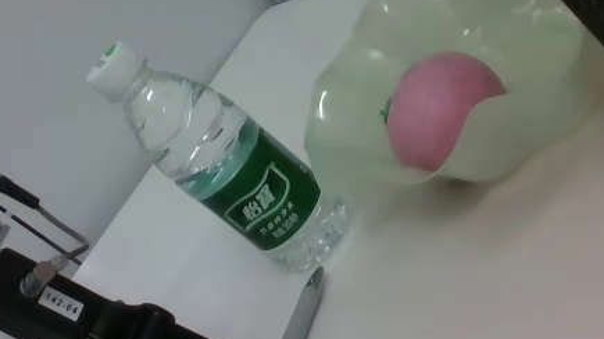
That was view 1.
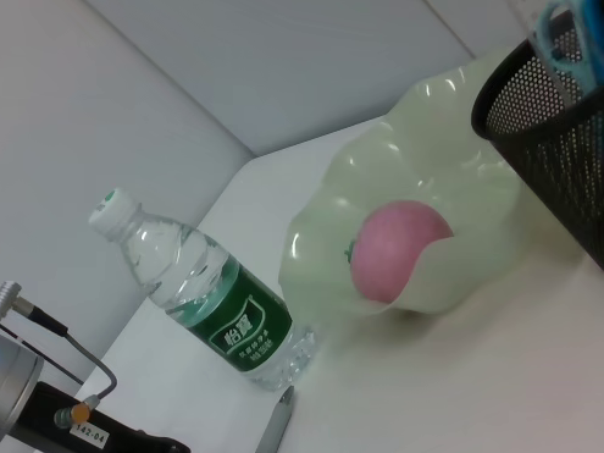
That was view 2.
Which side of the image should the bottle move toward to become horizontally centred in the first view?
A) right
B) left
A
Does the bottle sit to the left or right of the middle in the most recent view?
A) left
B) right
A
